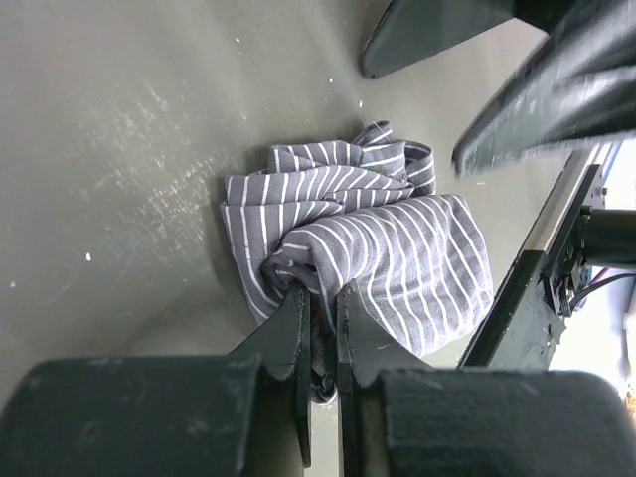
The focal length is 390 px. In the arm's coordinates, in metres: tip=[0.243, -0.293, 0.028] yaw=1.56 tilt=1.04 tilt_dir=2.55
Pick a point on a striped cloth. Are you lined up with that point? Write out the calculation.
Striped cloth: at (336, 214)
Where the gripper would land, going straight down: (295, 282)
Gap right in the image ≈ 0.006 m
Gap up in the image ≈ 0.028 m
Image right, in the arm's axes = (cos(yaw), sin(yaw)) = (cos(1.56), sin(1.56)) = (0.011, 1.000)
Image up, in the arm's axes = (-sin(yaw), cos(yaw)) = (-1.000, 0.011)
Move = gap right × image right + gap up × image up = 0.006 × (0.011, 1.000) + 0.028 × (-1.000, 0.011) = (-0.028, 0.006) m
New position = tip + move = (0.243, -0.293) + (-0.028, 0.006) = (0.215, -0.287) m
Length of the move = √((-0.028)² + 0.006²) = 0.029 m
Lined up (within 0.02 m)? 0.029 ≥ 0.02, so no
